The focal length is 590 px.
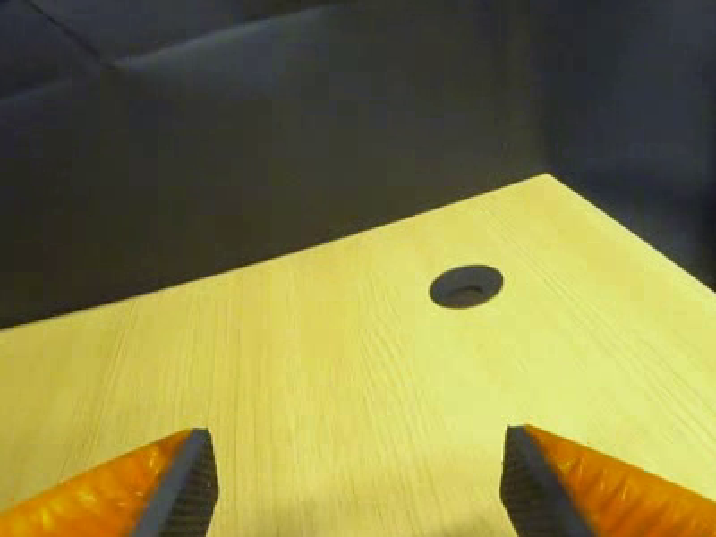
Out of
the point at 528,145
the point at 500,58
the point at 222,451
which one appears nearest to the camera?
the point at 222,451

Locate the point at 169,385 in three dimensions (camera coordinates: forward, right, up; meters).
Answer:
(0.384, -0.131, -0.097)

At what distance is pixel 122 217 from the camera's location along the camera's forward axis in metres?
0.46

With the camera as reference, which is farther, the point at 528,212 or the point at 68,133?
the point at 528,212

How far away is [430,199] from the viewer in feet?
1.73

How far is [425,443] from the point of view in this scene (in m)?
0.29

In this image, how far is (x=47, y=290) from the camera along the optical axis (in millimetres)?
491

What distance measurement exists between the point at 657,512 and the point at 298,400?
268 millimetres

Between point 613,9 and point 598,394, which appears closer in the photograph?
point 598,394

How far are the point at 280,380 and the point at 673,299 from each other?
26.1 centimetres

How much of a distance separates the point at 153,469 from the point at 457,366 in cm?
23.6

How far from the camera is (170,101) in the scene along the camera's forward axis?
406mm

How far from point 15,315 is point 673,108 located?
69.5 centimetres

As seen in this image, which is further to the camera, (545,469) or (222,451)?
(222,451)

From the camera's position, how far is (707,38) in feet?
1.43

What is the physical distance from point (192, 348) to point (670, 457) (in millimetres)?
332

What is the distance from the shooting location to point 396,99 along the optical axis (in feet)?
1.49

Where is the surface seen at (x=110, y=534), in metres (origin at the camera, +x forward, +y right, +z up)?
(0.098, -0.048, -0.063)

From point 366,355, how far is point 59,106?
30.8 centimetres

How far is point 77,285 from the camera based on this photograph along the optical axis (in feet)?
1.62

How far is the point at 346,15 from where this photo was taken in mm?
398

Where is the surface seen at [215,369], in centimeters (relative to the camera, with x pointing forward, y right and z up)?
(39.0, -9.8, -8.2)

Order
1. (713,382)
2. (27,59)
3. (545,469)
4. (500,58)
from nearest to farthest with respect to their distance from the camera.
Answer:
1. (545,469)
2. (713,382)
3. (27,59)
4. (500,58)
